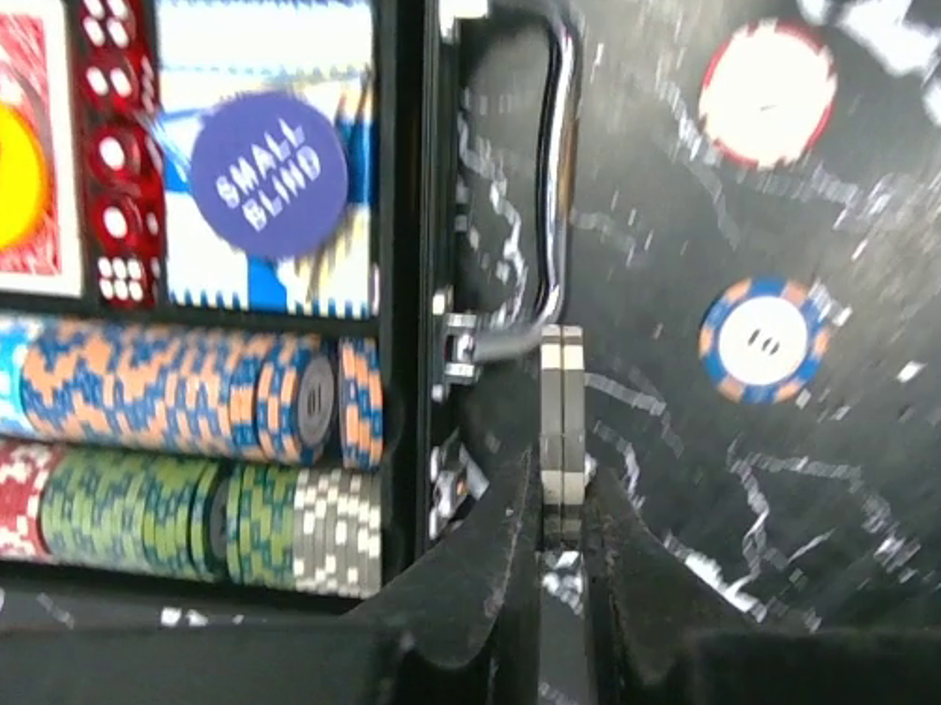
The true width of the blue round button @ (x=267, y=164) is 46 millimetres.
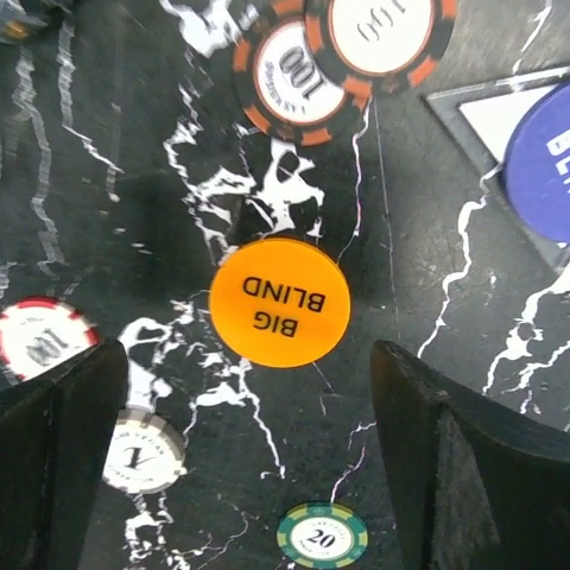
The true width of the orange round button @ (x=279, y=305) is 47 millimetres.
